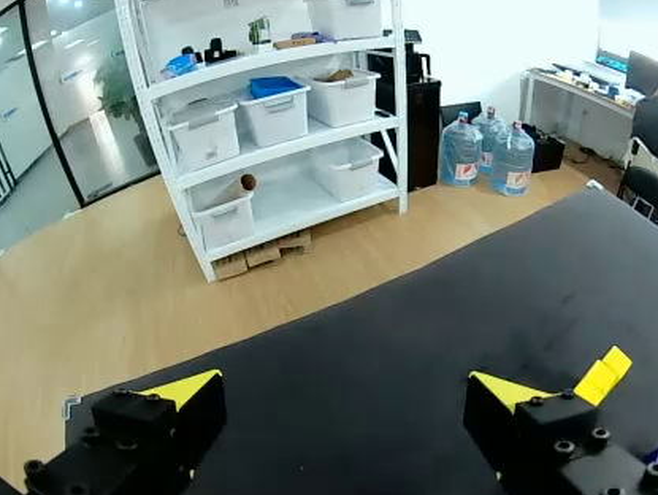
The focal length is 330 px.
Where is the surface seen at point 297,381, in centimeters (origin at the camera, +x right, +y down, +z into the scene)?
(-3.8, 15.7, 36.9)

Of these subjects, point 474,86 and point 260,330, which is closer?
point 260,330

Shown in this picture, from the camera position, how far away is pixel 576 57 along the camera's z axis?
1899mm

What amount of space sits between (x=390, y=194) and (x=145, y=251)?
1467mm

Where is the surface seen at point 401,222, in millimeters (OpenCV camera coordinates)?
(385, -131, 1738)

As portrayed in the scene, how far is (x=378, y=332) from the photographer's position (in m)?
0.41

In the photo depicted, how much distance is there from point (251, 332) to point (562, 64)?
2850 millimetres

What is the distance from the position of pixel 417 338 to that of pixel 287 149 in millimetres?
1151

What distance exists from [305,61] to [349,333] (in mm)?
1564

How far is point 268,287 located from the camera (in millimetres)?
1484

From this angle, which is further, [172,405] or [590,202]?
[590,202]

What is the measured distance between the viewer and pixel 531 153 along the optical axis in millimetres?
1668

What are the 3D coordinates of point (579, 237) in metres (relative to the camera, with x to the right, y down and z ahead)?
(0.469, -0.022, 0.499)

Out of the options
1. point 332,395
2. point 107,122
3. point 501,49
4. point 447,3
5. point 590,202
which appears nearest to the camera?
point 332,395

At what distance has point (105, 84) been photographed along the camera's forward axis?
200.3cm

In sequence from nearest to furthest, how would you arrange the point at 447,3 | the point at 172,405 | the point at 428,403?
the point at 172,405, the point at 428,403, the point at 447,3

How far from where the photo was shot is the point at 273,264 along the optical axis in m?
1.60

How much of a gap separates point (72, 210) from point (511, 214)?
3.38 m

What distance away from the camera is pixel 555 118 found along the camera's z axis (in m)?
2.26

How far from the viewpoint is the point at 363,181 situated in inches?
65.40

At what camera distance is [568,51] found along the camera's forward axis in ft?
6.28

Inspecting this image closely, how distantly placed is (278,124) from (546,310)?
47.53 inches
